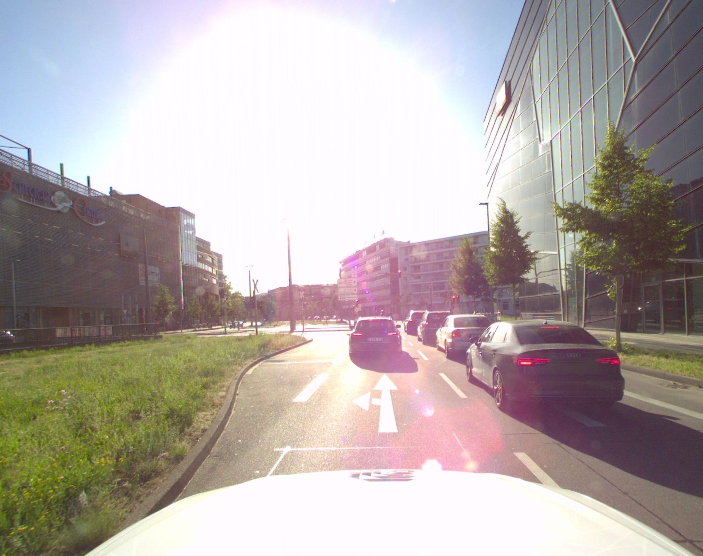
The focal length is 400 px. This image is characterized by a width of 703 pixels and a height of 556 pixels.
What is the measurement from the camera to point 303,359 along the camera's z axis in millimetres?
13942

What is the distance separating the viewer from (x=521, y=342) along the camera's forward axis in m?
5.85

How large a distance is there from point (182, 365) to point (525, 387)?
372 inches

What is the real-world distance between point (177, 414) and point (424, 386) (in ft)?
15.3

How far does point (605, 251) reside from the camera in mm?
11374

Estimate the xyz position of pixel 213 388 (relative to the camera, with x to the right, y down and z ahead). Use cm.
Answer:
(-268, 215, 785)

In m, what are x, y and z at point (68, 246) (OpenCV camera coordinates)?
(-41.21, -4.25, 62.43)

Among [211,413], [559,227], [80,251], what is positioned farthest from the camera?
[80,251]

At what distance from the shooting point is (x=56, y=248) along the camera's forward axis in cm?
6034

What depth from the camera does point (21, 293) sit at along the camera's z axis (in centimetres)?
5429

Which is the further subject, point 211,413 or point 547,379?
point 211,413

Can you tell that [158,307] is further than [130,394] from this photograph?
Yes

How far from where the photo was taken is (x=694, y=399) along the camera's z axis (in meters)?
6.21

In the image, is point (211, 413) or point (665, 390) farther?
point (665, 390)

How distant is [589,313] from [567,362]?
19724 mm

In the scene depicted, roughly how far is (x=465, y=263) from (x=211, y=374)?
24880 mm

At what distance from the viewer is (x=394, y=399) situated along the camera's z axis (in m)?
6.92

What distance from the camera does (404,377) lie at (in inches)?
358

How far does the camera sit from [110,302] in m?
70.8

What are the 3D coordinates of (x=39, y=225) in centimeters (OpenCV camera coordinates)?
(-4259, -672, 5886)

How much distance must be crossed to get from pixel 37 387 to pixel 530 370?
9.98 meters

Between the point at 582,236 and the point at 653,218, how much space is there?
2.01 m

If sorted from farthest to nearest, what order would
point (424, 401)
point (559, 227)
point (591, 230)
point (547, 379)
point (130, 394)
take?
point (559, 227)
point (591, 230)
point (130, 394)
point (424, 401)
point (547, 379)
